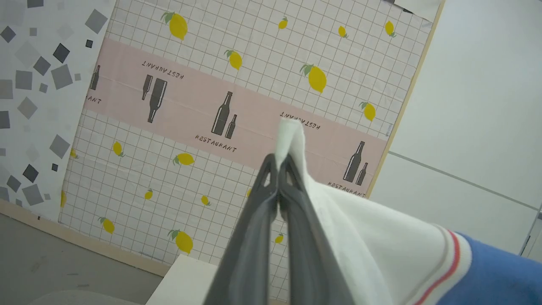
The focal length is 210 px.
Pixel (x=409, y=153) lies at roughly 109 cm from the camera.
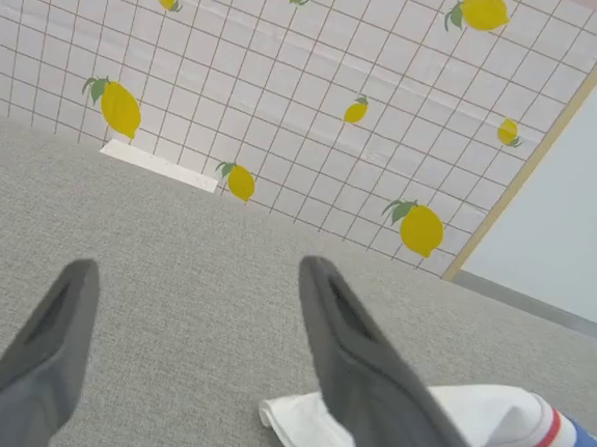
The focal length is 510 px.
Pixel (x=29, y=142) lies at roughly 37 cm from the camera.
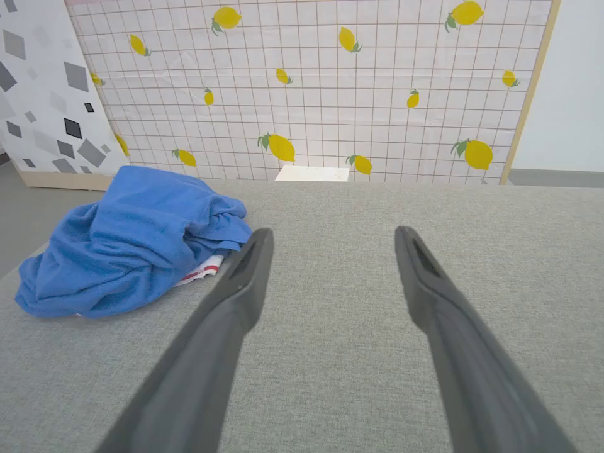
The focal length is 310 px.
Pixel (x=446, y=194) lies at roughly 39 cm from the camera.
